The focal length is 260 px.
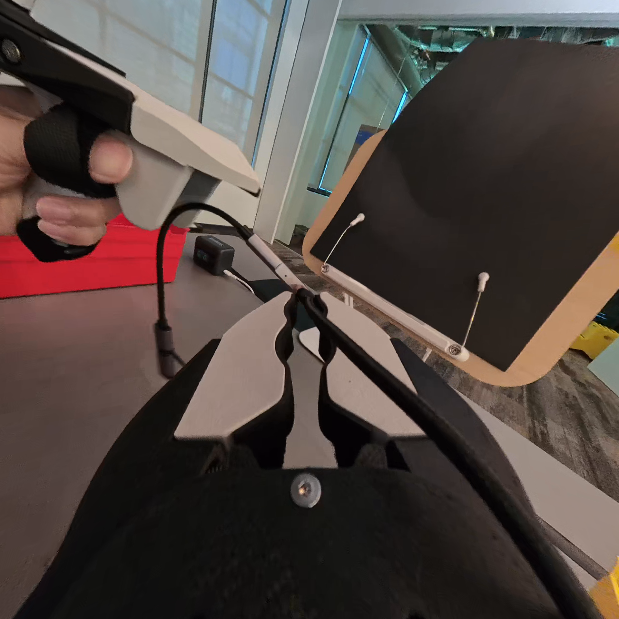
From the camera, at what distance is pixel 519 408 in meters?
1.973

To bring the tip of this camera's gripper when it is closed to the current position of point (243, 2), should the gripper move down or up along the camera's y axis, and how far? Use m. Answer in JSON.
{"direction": "up", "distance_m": 2.782}

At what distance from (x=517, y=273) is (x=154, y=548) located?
0.352m

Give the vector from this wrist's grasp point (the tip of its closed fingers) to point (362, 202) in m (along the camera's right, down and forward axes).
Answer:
(0.078, -0.147, 0.230)

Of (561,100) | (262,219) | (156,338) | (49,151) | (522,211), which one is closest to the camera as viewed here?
(49,151)

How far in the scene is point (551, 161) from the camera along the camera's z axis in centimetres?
29.1

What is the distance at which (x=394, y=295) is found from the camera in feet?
1.082

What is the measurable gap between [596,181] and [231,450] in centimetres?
41.0

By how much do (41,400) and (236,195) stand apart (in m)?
3.393

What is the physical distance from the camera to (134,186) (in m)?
0.125

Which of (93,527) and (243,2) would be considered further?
(243,2)

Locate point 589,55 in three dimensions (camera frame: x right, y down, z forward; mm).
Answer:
(351, -318, 325)

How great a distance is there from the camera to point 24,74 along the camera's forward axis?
0.095m

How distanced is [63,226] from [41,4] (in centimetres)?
285.5

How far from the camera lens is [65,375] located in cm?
25.5

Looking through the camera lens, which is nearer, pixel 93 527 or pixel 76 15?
pixel 93 527

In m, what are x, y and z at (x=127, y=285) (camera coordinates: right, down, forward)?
(-0.284, -0.038, 0.404)

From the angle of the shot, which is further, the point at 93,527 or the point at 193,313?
the point at 193,313

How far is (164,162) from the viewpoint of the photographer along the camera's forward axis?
0.389 ft

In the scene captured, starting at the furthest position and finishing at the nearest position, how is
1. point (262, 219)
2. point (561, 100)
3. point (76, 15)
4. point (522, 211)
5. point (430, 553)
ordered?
point (262, 219), point (76, 15), point (561, 100), point (522, 211), point (430, 553)

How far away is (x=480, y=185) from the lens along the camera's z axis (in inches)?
12.39

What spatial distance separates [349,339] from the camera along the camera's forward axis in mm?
91

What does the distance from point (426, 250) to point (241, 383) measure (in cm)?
31.2

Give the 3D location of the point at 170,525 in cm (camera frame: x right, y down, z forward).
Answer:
(-2.4, 3.8, 4.5)

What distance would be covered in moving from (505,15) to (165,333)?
3142mm

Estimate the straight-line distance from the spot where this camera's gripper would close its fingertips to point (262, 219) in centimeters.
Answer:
365.5

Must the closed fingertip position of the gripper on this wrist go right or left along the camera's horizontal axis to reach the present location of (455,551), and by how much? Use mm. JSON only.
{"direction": "right", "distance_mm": 25}
